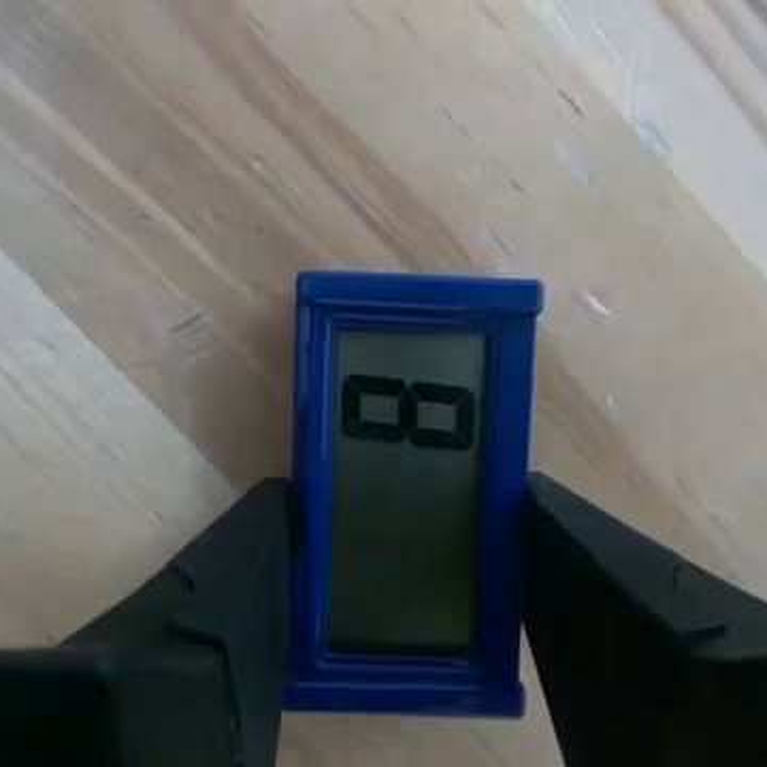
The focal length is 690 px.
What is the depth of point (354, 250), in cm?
10.3
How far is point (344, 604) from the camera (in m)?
0.095
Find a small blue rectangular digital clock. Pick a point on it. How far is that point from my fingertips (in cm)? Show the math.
Where the fingertips would meet: at (412, 500), depth ≈ 10.9 cm
Small blue rectangular digital clock: at (414, 348), depth ≈ 9.4 cm
Forward = object depth - fingertip depth = 9.4 - 10.9 = -1.5 cm
Right of the fingertips ≈ -0.1 cm
Down from the fingertips ≈ -2.3 cm
Distance = √(forward² + right² + down²) = √((-1.5)² + (-0.1)² + (-2.3)²) = 2.7 cm
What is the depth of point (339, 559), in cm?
9.5
